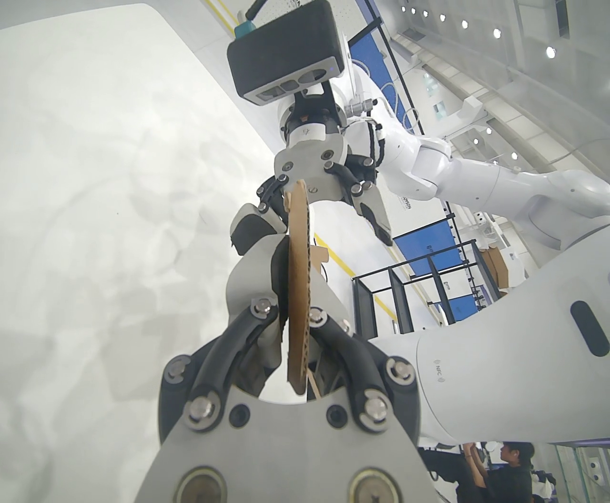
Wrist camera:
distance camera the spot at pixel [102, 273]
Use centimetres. 21.4 cm
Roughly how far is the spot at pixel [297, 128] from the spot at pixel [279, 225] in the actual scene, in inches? 3.9 in
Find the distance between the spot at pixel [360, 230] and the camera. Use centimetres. 313.1 cm
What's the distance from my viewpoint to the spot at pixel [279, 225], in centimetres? 22.7 cm
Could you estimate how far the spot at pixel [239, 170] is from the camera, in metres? 0.456 m
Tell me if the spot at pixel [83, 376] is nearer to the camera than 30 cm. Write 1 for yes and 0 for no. 1
